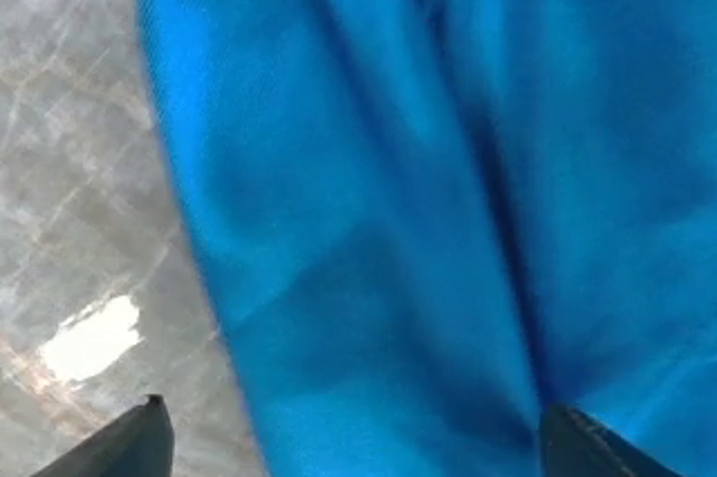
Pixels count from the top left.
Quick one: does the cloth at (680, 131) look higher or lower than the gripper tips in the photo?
The cloth at (680, 131) is higher in the photo.

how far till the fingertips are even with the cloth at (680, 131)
Estimated 36 millimetres.

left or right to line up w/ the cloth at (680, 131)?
Should be right.

